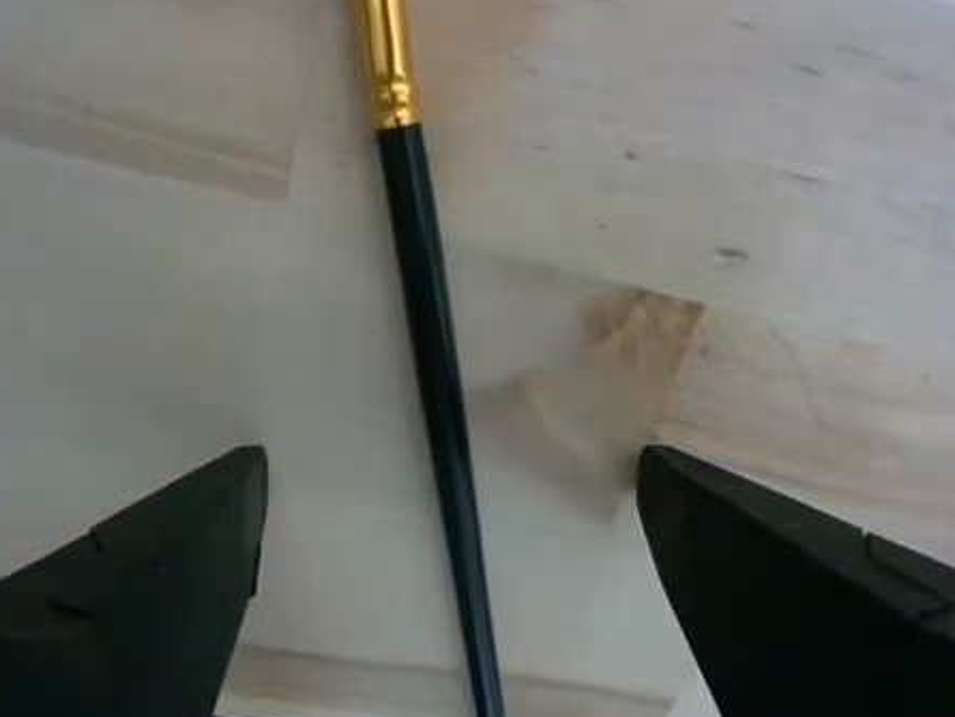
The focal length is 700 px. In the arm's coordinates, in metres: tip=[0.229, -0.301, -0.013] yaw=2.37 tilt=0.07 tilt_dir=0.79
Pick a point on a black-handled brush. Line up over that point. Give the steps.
Black-handled brush: at (430, 366)
Spot straight below the gripper: (458, 466)
Error right in the image ≈ -0.005 m
Error up in the image ≈ 0.018 m
Image right, in the arm's axes = (cos(yaw), sin(yaw)) = (cos(2.37), sin(2.37)) = (-0.717, 0.697)
Image up, in the arm's axes = (-sin(yaw), cos(yaw)) = (-0.697, -0.717)
Move = error right × image right + error up × image up = -0.005 × (-0.717, 0.697) + 0.018 × (-0.697, -0.717) = (-0.009, -0.016) m
Target = tip + move = (0.229, -0.301) + (-0.009, -0.016) = (0.220, -0.317) m
Length of the move = √((-0.009)² + (-0.016)²) = 0.018 m
Lined up before moving (within 0.02 m)? 0.018 < 0.02, so yes
